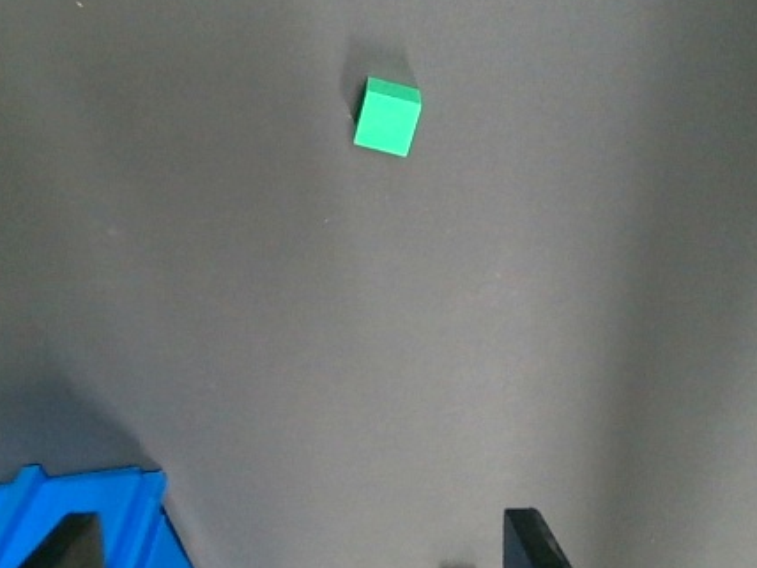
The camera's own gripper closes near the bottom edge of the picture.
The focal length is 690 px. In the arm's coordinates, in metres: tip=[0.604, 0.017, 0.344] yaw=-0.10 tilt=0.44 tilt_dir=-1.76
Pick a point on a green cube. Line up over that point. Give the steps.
Green cube: at (386, 117)
Going straight down, the gripper lands at: (350, 128)
Offset right in the picture ≈ 0.024 m
Offset up in the picture ≈ 0.015 m
Picture right, in the arm's axes = (cos(yaw), sin(yaw)) = (cos(-0.10), sin(-0.10)) = (0.995, -0.100)
Picture up, in the arm's axes = (-sin(yaw), cos(yaw)) = (0.100, 0.995)
Move = offset right × picture right + offset up × picture up = 0.024 × (0.995, -0.100) + 0.015 × (0.100, 0.995) = (0.025, 0.013) m
Goal = tip + move = (0.604, 0.017) + (0.025, 0.013) = (0.629, 0.030) m
Distance to move = √(0.025² + 0.013²) = 0.028 m
Lined up before the move (within 0.02 m)? 0.028 ≥ 0.02, so no
